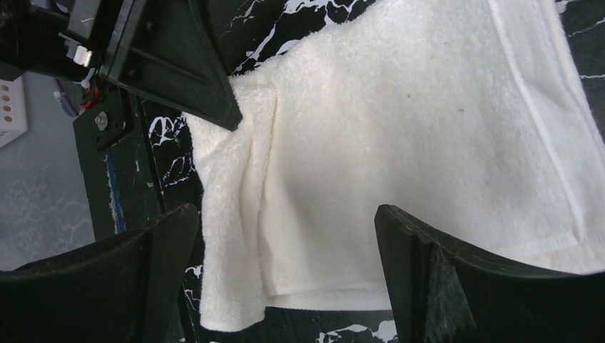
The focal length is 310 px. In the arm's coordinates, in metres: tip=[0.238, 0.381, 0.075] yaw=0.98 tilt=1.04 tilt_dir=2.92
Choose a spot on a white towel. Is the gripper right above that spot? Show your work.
White towel: at (417, 112)
Going straight down, the gripper lands at: (327, 206)
Gap right in the picture ≈ 0.054 m
Gap up in the picture ≈ 0.050 m
Picture right, in the arm's axes = (cos(yaw), sin(yaw)) = (cos(0.98), sin(0.98)) = (0.557, 0.830)
Picture up, in the arm's axes = (-sin(yaw), cos(yaw)) = (-0.830, 0.557)
Move = gap right · picture right + gap up · picture up = 0.054 · (0.557, 0.830) + 0.050 · (-0.830, 0.557) = (-0.011, 0.073) m
New position = tip + move = (0.238, 0.381) + (-0.011, 0.073) = (0.227, 0.454) m
Length of the move = √((-0.011)² + 0.073²) = 0.074 m
Lined up (within 0.02 m)? 0.074 ≥ 0.02, so no
